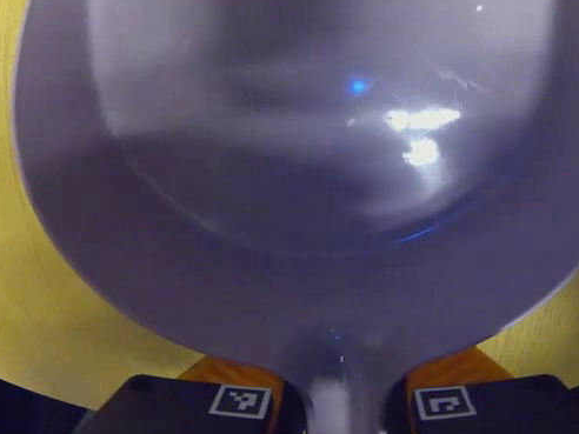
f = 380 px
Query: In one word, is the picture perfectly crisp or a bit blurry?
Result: Blurry
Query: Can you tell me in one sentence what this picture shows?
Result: A shiny, rounded, purplish-grey pan-like object fills most of the view above a yellow surface, with its narrow handle between two gripper fingers that carry black-and-white square markers.
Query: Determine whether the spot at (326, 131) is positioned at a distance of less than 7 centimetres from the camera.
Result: no
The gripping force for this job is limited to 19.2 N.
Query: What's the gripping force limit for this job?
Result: 19.2 N
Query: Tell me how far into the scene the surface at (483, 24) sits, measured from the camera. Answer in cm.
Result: 13.1 centimetres
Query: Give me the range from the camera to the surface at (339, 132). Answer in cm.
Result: 15.4 centimetres
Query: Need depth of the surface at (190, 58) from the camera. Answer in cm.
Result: 15.4 centimetres
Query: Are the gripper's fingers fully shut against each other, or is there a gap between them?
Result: There's a gap between them
